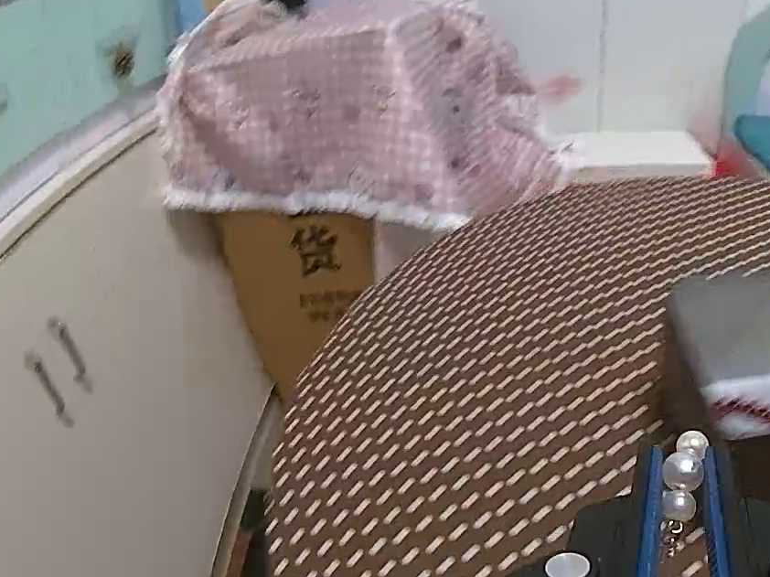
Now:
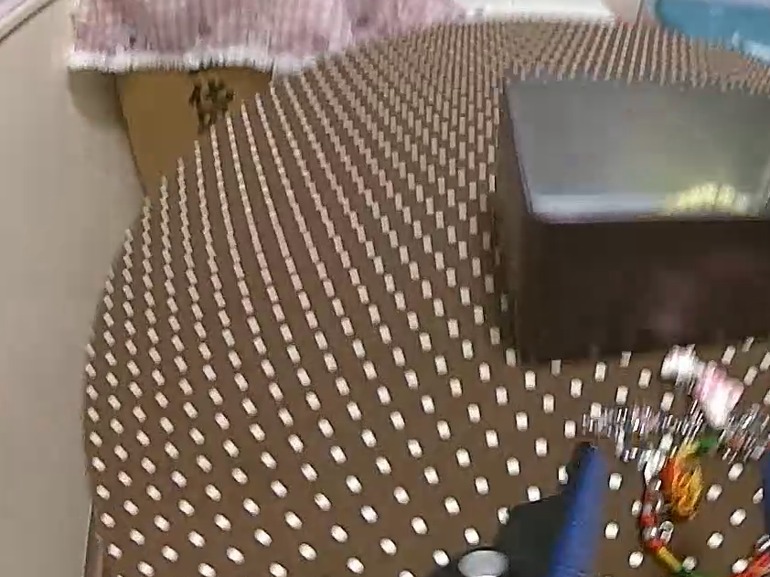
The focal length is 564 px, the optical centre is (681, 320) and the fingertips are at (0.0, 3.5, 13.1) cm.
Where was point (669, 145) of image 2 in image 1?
out of view
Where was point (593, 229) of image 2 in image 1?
out of view
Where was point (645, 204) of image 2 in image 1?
out of view
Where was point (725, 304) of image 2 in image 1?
out of view
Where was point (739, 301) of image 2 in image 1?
out of view
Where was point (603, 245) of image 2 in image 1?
out of view
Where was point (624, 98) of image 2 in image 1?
[764, 285]
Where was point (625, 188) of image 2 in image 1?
out of view
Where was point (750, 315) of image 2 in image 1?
out of view
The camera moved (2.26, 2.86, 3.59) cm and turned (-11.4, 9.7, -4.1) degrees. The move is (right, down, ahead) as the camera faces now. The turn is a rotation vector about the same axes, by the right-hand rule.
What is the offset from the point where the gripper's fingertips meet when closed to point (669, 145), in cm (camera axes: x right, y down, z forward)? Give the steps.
In image 1: out of view, so can't triangulate
Estimated depth ≈ 25.7 cm
Right of the camera ≈ -0.6 cm
Down from the camera ≈ -8.3 cm
Offset = (right, down, depth) - fingertips = (-0.6, -8.3, 25.7) - (0.0, 3.5, 13.1) = (-0.6, -11.8, 12.6) cm
Between the fingers? no
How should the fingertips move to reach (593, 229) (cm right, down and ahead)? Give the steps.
In image 1: out of view, so can't triangulate
Estimated depth ≈ 16.1 cm
Right of the camera = (x - centre x) · depth / focal length = (593 - 681) · 16.1 / 564 = -2.5 cm
Down from the camera = (y - centre y) · depth / focal length = (229 - 320) · 16.1 / 564 = -2.6 cm
Offset = (right, down, depth) - fingertips = (-2.5, -2.6, 16.1) - (0.0, 3.5, 13.1) = (-2.5, -6.1, 3.0) cm
Between the fingers? no
